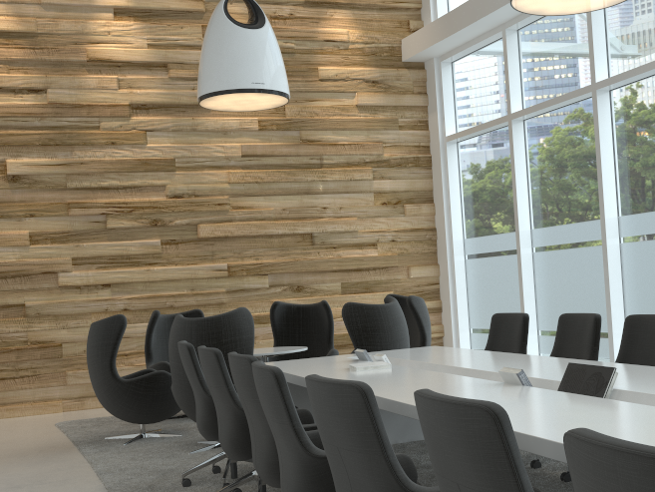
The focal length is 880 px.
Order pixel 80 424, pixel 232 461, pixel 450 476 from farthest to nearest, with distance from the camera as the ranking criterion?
pixel 80 424
pixel 232 461
pixel 450 476

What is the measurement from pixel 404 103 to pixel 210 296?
3.72m

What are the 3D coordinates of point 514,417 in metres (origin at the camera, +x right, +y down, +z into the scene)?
(0.69, 0.63, 3.19)

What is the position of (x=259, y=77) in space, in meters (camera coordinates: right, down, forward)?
(-0.61, -1.54, 8.24)

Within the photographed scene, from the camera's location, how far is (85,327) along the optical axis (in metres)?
10.8

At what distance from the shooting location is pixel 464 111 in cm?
1183

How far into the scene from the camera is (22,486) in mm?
6410

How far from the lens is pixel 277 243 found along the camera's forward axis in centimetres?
1158

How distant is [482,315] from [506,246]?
1105mm

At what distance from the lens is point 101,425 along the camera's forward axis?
9200 mm

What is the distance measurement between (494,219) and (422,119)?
1914mm

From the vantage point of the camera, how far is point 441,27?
11248 millimetres

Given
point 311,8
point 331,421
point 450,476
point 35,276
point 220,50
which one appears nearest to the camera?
point 450,476

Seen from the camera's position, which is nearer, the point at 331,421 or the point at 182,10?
the point at 331,421

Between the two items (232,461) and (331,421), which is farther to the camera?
(232,461)

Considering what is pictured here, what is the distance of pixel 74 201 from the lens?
10.9 m

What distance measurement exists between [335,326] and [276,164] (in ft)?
7.42

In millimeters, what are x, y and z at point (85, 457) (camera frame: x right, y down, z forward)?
(-1989, 1744, 7384)

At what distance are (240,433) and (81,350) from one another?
6.40 m

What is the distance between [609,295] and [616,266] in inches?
12.4

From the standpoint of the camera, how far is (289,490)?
3.54 metres

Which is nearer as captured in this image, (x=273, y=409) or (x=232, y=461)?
(x=273, y=409)

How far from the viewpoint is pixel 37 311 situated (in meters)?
10.7
